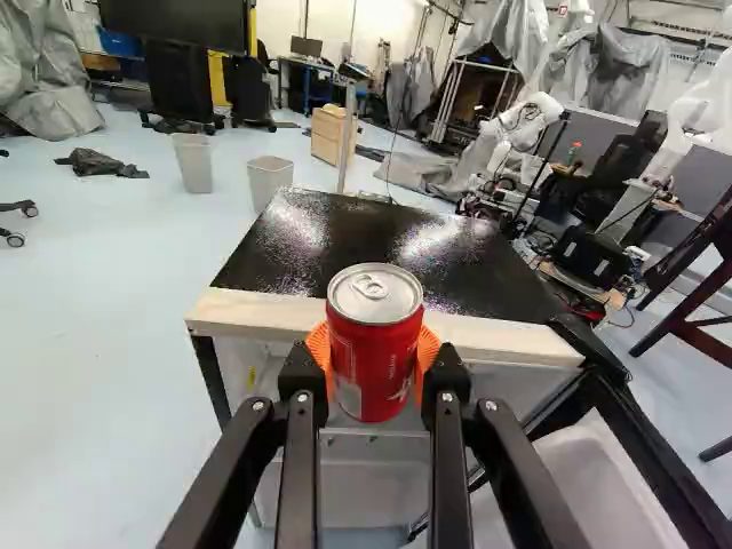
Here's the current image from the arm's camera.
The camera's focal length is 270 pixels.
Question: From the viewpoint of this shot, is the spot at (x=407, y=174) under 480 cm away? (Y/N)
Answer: Y.

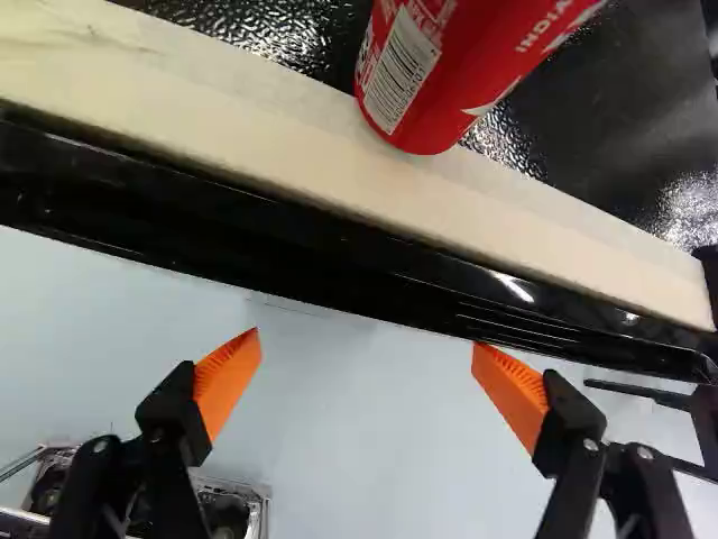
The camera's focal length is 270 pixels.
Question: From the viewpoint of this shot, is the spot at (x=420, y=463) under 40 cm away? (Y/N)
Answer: N.

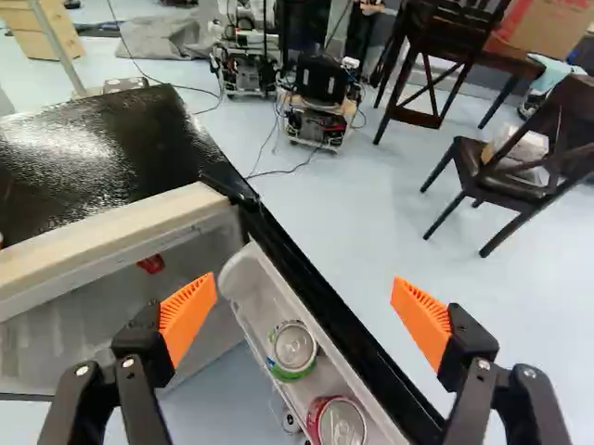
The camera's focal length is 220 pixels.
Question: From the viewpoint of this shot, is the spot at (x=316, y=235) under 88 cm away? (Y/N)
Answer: N.

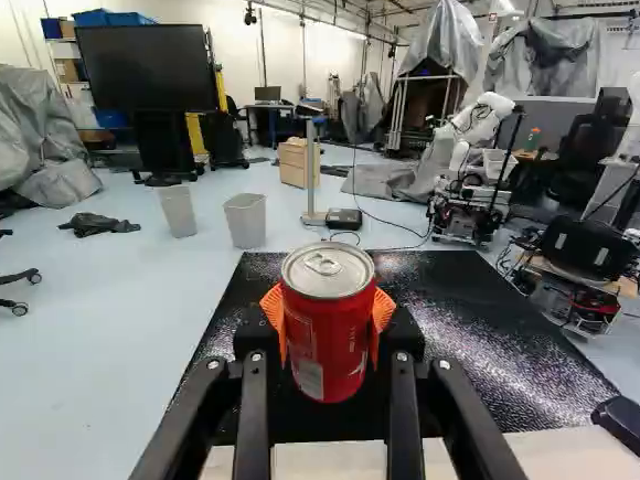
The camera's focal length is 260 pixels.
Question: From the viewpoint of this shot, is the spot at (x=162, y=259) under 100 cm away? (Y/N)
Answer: N.

